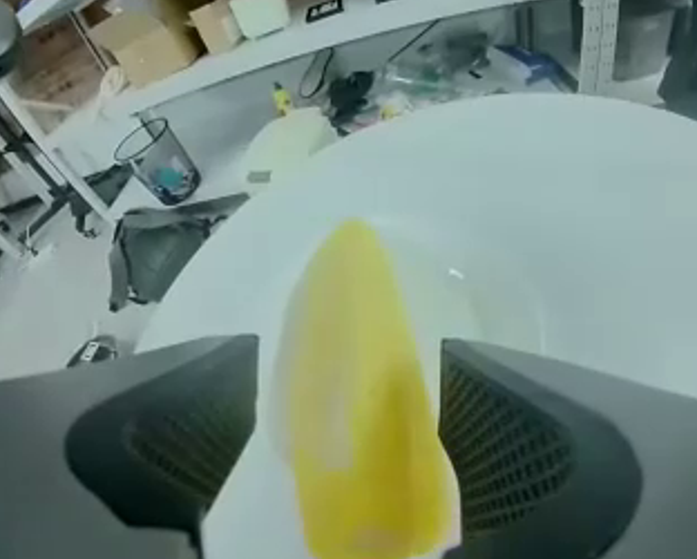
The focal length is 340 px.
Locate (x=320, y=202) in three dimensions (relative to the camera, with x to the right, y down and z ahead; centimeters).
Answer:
(-2.4, -6.3, 27.6)

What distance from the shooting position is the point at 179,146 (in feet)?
3.442

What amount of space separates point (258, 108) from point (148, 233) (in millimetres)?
719

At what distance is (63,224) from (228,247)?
7.103 ft

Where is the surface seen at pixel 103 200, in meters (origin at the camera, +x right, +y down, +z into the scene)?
(-1.385, -0.369, 1.628)

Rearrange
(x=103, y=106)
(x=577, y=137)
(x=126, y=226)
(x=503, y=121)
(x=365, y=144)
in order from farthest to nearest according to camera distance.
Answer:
(x=126, y=226), (x=103, y=106), (x=365, y=144), (x=503, y=121), (x=577, y=137)

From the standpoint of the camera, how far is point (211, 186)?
114.3 cm

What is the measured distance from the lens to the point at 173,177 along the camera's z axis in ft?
3.539

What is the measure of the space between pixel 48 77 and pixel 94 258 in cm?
109.8

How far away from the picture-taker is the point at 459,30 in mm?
1018

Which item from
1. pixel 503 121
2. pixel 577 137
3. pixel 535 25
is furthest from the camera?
pixel 535 25

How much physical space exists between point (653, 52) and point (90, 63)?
7.962ft

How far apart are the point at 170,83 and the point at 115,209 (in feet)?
2.449

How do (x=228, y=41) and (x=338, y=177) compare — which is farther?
(x=228, y=41)

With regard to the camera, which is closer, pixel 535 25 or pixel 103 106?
pixel 103 106

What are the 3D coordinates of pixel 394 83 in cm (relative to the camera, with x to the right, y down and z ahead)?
(16.1, -65.8, 100.8)

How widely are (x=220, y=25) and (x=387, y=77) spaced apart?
597 mm

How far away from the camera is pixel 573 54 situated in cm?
93.1

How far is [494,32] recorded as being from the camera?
3.339 feet

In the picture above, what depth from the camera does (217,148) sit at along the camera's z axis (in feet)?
4.162

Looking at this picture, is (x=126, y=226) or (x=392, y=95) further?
(x=126, y=226)

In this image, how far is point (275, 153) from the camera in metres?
0.767

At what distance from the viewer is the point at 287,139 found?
31.17 inches
